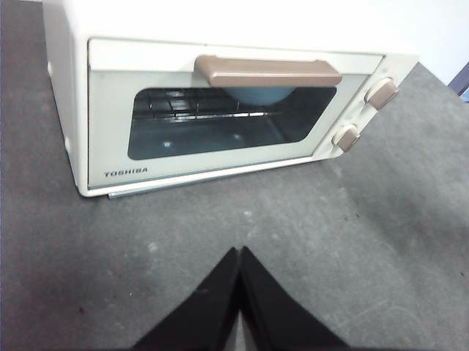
How far do I shift left or right to line up with the handle at 222,72?
Answer: left: 1.4 centimetres
How far forward must the end effector still travel before its fingertips come level with the handle at 222,72?
Answer: 15.0 centimetres
